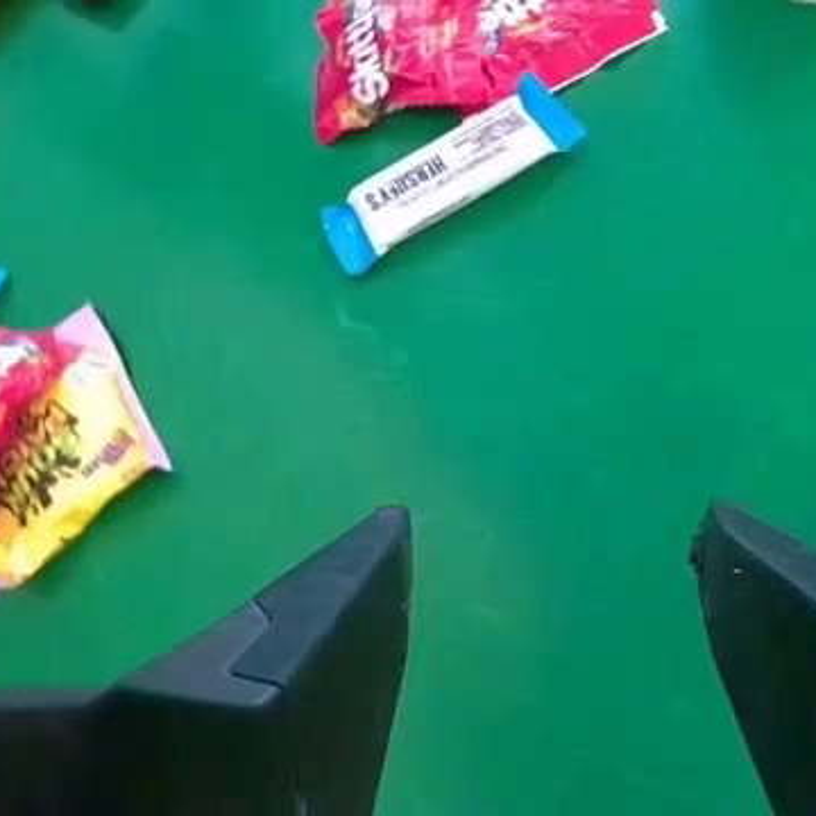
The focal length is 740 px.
If you kept only the pixel columns with index below width / 2, would the yellow sour-candy packet near (85, 449) still be visible? Answer: yes
Suppose two copies of the yellow sour-candy packet near (85, 449) slid sideways at the same speed in opposite directions. Which way, left or right, is the one that exits the photo last going? Answer: right
